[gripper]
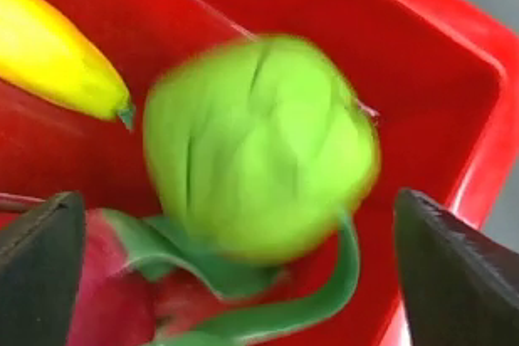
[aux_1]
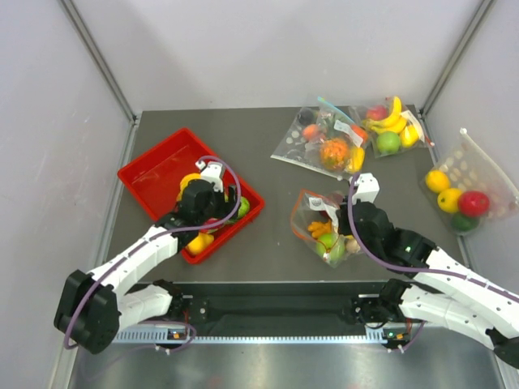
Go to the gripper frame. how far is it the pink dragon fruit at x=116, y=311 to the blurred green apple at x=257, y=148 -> 5.9 cm
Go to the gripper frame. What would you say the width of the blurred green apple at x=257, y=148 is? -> 6.7 cm
